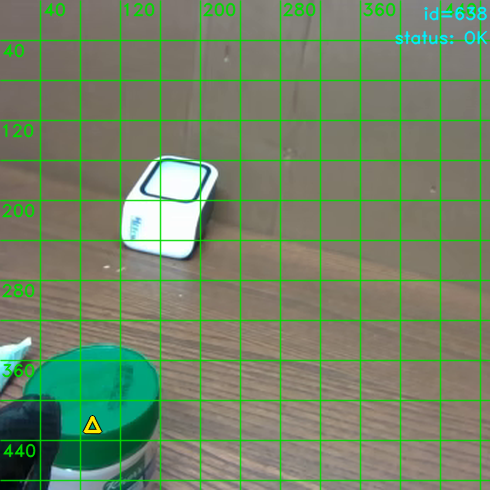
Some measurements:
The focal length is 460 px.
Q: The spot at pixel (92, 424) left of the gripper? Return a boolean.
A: true
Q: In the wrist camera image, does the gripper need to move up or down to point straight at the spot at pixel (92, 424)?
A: down
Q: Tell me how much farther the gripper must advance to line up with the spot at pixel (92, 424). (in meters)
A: 0.088 meters
